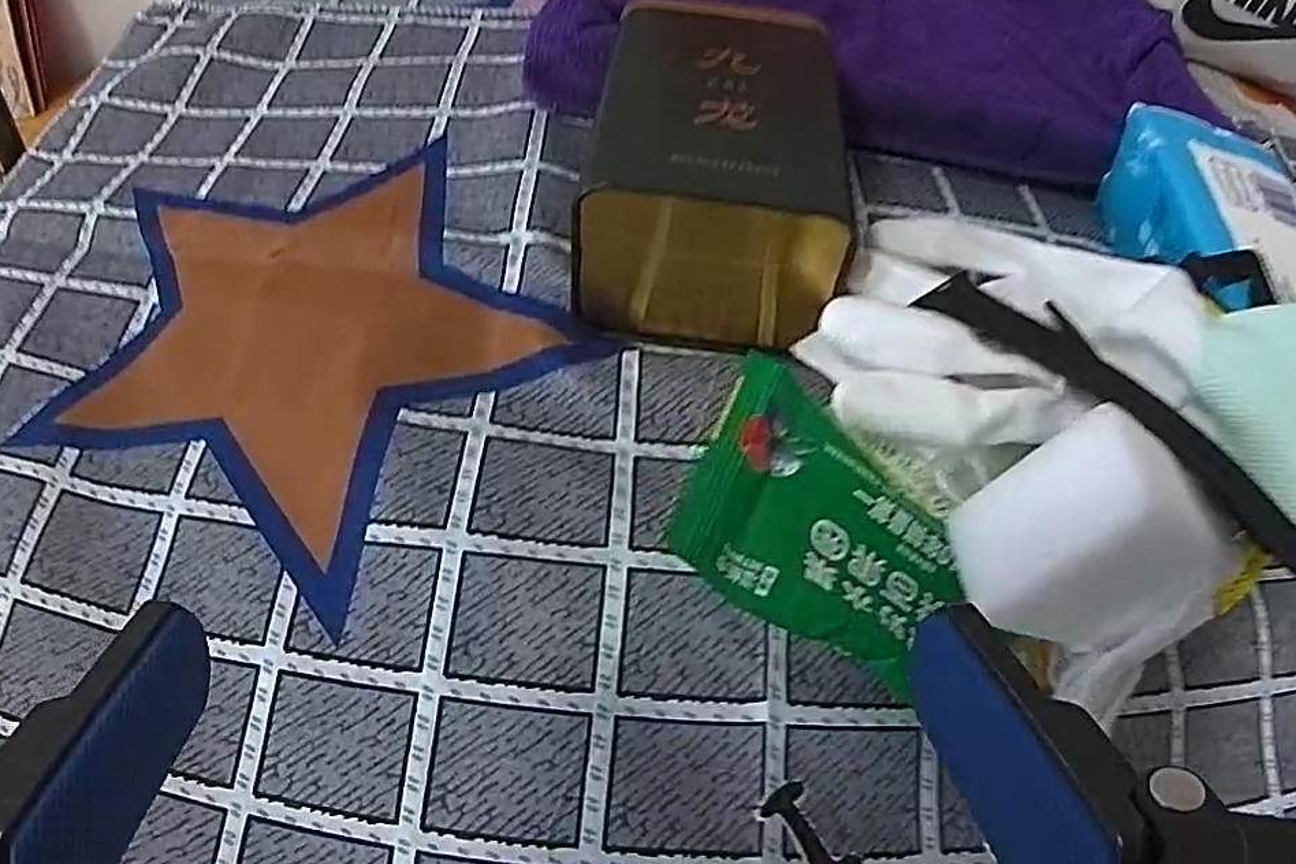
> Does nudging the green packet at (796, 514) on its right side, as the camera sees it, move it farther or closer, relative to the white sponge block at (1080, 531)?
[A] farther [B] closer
A
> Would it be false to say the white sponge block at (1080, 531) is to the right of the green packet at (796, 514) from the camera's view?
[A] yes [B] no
B
